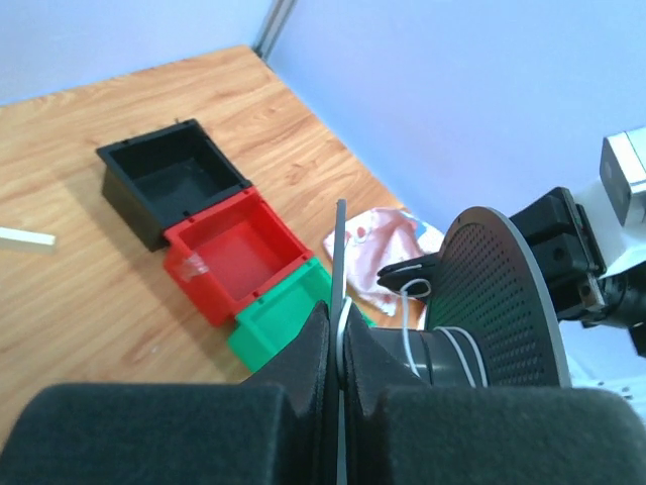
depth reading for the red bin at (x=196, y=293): 0.51 metres
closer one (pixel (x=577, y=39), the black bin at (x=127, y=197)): the black bin at (x=127, y=197)
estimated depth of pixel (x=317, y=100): 0.90 metres
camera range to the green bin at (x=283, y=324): 0.58 metres
